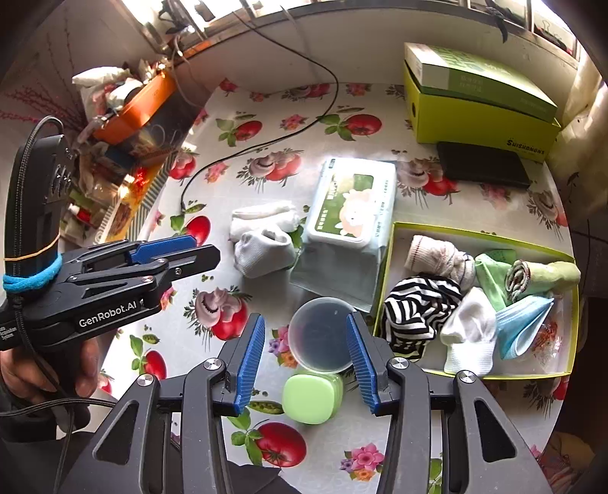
How far does the camera sit from the flat black case @ (483, 163)? I need it in cm. A rough figure will do. Tell me briefly. Approximately 26 centimetres.
Let me know the depth of the towel @ (262, 212). I need it in cm. A rough figure will do. Tell me briefly. The depth is 31 centimetres.
distance camera the green lidded case @ (312, 395)
I need it in cm. A rough figure will do. Tell me briefly. Roughly 18 centimetres.
Checking: how far is the white sock @ (467, 331) from the green lidded case @ (312, 395)? I need it in cm. A rough figure will do. Tell me briefly. Approximately 16 centimetres.
Let me know whether the spot at (357, 410) is farther from the camera than 30 centimetres. (Y/N) N
Depth to the white sock @ (467, 331), please. I need it in cm. A rough figure will do. Tell me briefly. Close to 18 centimetres.
Tell me the distance from the viewpoint to the grey sock @ (262, 247). I need it in cm. A rough figure will do. Tell me briefly. 26 centimetres.
Given 40 centimetres, is the striped sock @ (418, 308) nearer the camera than that? (Y/N) Y
